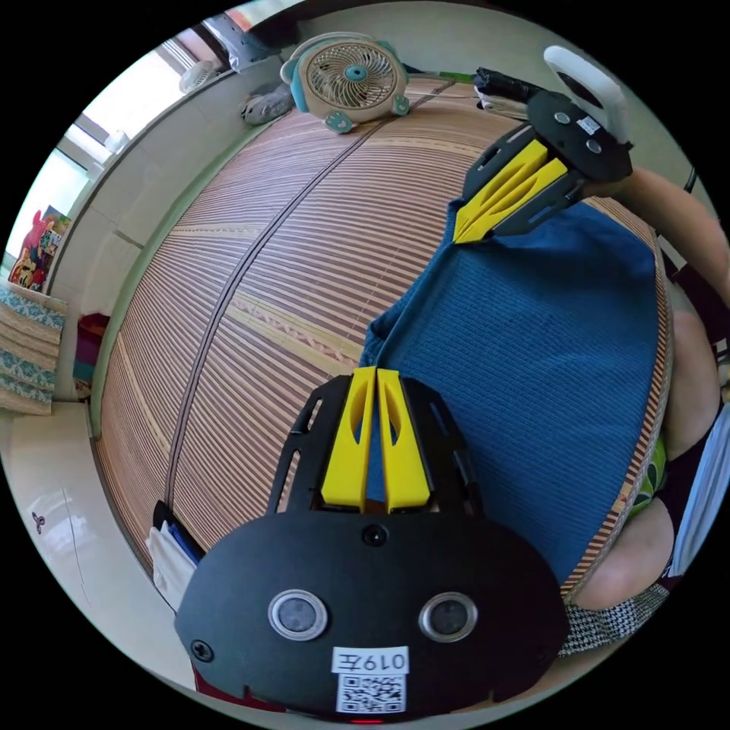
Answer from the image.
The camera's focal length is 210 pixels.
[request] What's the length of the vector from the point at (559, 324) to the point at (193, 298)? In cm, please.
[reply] Around 60.7cm, point to point.
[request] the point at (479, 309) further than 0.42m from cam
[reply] No.
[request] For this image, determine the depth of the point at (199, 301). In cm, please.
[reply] It's 33.0cm away.
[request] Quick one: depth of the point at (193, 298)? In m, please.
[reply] 0.340m or so.
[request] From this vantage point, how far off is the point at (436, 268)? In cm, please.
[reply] 21.3cm from the camera.
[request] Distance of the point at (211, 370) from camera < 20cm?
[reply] No.
